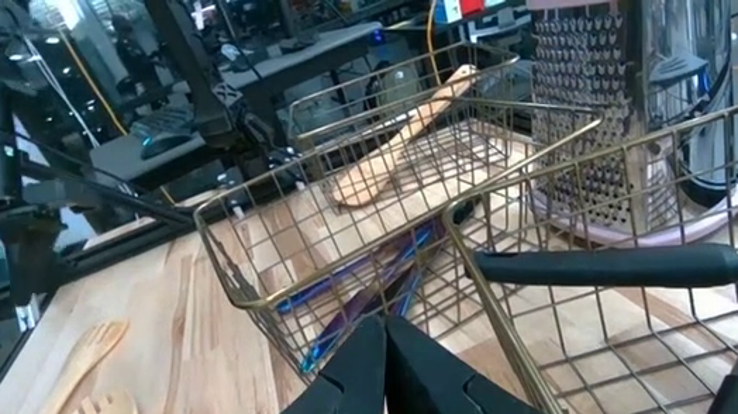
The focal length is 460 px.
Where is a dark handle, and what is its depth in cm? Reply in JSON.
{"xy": [689, 266], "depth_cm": 19.8}
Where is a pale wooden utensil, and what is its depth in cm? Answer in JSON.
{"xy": [362, 180], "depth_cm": 65.1}
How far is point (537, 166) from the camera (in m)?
0.41
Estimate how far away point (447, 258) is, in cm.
44.1
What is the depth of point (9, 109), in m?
0.41
